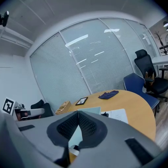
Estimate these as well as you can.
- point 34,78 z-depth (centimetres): 87.5
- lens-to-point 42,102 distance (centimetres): 87.7
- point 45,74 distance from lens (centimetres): 86.6
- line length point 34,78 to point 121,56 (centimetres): 196.6
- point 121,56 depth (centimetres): 77.3
